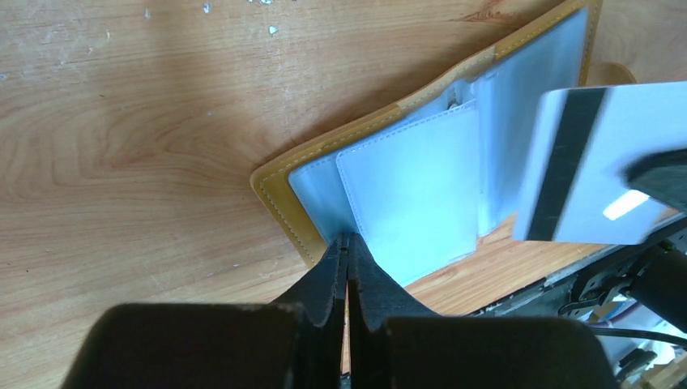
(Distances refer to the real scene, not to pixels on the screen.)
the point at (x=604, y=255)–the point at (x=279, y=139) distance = 335mm.
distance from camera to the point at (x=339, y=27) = 109mm.
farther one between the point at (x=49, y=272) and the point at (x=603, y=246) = The point at (x=603, y=246).
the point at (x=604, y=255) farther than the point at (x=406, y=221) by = 167mm.
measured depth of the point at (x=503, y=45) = 131mm.
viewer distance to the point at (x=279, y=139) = 120mm.
